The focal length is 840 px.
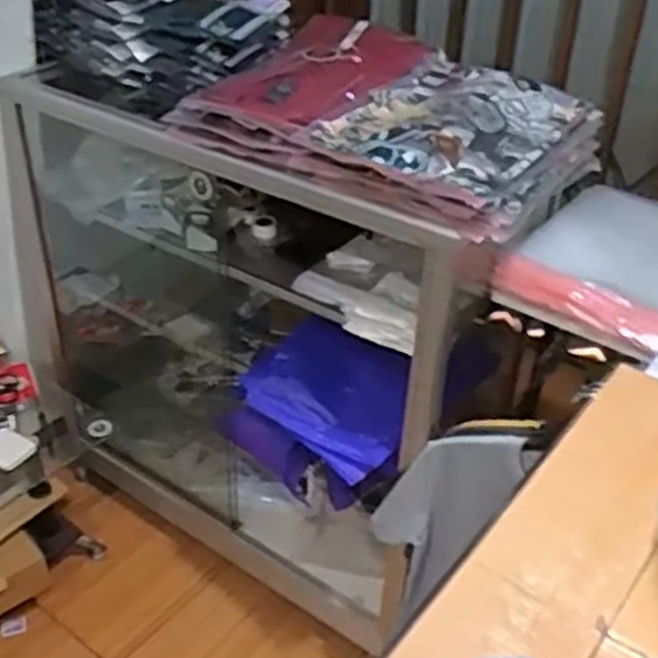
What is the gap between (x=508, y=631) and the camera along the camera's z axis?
27.45 inches

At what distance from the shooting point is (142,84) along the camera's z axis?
1508 mm

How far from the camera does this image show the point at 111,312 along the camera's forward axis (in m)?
1.975

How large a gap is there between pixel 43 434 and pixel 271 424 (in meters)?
0.819

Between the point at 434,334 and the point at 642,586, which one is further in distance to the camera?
the point at 434,334

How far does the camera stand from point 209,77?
1430mm

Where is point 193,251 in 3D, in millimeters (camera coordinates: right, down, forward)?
(-251, -141, 1534)

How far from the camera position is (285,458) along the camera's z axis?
62.89 inches

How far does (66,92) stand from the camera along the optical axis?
5.348 feet

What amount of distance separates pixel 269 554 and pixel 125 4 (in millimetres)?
1133

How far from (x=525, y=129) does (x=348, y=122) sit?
0.846 feet

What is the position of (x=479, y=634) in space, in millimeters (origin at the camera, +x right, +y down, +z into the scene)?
(124, 252, 694)

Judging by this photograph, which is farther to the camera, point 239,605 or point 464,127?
point 239,605

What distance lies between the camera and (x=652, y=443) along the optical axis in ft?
2.809

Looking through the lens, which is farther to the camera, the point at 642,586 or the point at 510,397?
the point at 510,397

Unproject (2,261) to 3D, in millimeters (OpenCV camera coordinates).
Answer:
(-726, -150, 1827)

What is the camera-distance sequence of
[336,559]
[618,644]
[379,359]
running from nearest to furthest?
[618,644], [379,359], [336,559]

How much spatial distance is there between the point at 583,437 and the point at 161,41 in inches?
38.20

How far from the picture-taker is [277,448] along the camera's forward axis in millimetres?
1598

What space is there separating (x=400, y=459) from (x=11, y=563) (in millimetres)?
850

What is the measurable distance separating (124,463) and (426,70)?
3.658 feet

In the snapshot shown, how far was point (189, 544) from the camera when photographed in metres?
1.914

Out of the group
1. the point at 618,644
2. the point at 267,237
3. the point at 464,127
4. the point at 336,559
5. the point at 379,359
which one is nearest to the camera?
the point at 618,644
